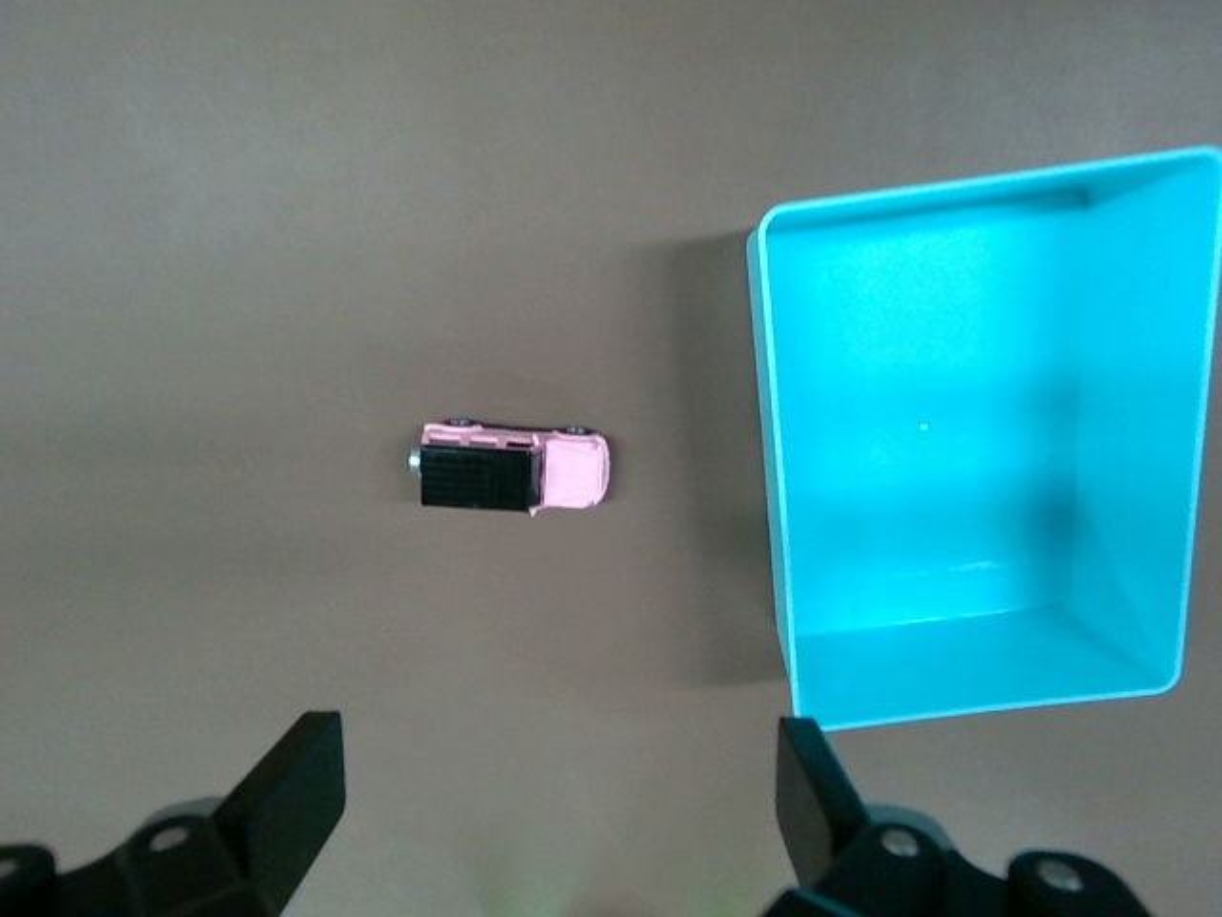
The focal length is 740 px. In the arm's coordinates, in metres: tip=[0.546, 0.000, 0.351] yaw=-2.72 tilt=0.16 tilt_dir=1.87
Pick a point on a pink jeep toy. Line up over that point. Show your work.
Pink jeep toy: pixel (468, 463)
Going straight down, the gripper lands at: (604, 409)
Gap right in the image ≈ -0.084 m
Gap up in the image ≈ -0.023 m
Image right, in the arm's axes = (cos(yaw), sin(yaw)) = (cos(-2.72), sin(-2.72)) = (-0.912, -0.409)
Image up, in the arm's axes = (-sin(yaw), cos(yaw)) = (0.409, -0.912)
Move = gap right × image right + gap up × image up = -0.084 × (-0.912, -0.409) + (-0.023) × (0.409, -0.912) = (0.067, 0.055) m
Target = tip + move = (0.546, 0.000) + (0.067, 0.055) = (0.613, 0.055) m
Length of the move = √(0.067² + 0.055²) = 0.087 m
Lined up before moving (within 0.02 m)? 0.087 ≥ 0.02, so no
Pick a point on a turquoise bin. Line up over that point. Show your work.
Turquoise bin: pixel (982, 348)
Going straight down, the gripper lands at: (604, 409)
Gap right in the image ≈ 0.249 m
Gap up in the image ≈ 0.039 m
Image right, in the arm's axes = (cos(yaw), sin(yaw)) = (cos(-2.72), sin(-2.72)) = (-0.912, -0.409)
Image up, in the arm's axes = (-sin(yaw), cos(yaw)) = (0.409, -0.912)
Move = gap right × image right + gap up × image up = 0.249 × (-0.912, -0.409) + 0.039 × (0.409, -0.912) = (-0.211, -0.137) m
Target = tip + move = (0.546, 0.000) + (-0.211, -0.137) = (0.335, -0.137) m
Length of the move = √((-0.211)² + (-0.137)²) = 0.252 m
Lined up before moving (within 0.02 m)? 0.252 ≥ 0.02, so no
